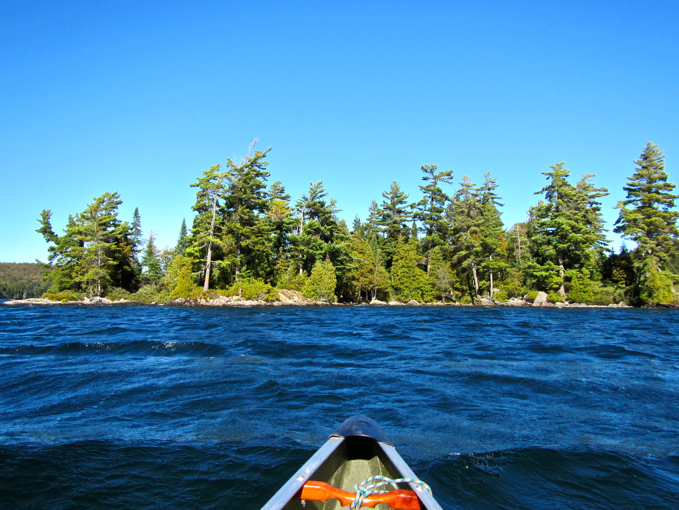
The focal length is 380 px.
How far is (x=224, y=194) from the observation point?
4314cm

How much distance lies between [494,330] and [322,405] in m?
13.8

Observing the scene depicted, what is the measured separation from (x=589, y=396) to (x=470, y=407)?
270 centimetres

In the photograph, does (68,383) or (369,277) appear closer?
(68,383)

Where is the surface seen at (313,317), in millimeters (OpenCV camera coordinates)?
(-1759, 4163, 25524)

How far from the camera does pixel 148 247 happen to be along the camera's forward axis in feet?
225

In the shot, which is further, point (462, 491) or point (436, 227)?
point (436, 227)

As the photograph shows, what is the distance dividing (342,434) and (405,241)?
56318 mm

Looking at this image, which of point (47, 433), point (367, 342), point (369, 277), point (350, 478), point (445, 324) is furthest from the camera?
point (369, 277)

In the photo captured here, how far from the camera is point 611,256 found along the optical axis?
162 feet

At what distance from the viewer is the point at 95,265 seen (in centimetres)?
4399

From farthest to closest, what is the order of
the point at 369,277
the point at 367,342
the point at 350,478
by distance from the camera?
the point at 369,277
the point at 367,342
the point at 350,478

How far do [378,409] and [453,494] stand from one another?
2512 mm

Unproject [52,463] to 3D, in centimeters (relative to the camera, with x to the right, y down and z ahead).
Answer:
(-339, 246, 453)

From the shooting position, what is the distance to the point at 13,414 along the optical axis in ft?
20.0

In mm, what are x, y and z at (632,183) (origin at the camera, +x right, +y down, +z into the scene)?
(33009, -8050, 43106)

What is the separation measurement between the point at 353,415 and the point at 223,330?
12651 mm

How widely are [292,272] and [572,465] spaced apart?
42906mm

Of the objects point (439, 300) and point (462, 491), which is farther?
point (439, 300)

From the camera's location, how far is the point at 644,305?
39.6m

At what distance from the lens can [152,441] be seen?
5.17m

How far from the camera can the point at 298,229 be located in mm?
49989

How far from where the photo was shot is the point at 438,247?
51149 mm
